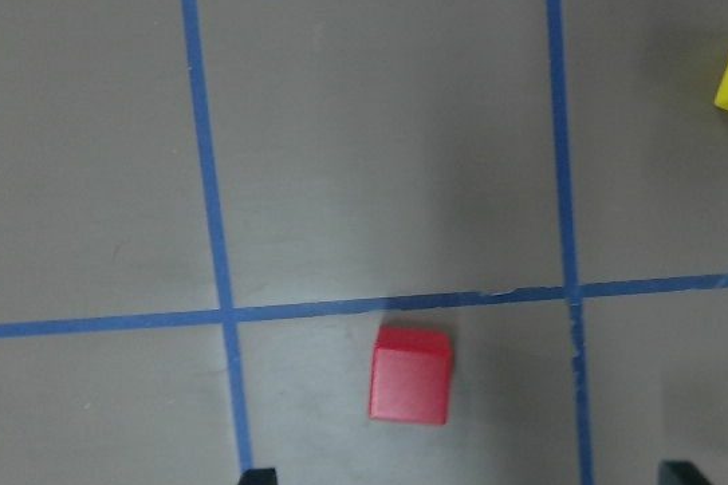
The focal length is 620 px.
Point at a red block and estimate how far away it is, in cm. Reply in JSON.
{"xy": [413, 359], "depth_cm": 38.0}
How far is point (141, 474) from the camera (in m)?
0.438
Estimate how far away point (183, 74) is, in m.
0.409
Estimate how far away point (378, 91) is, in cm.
41.2
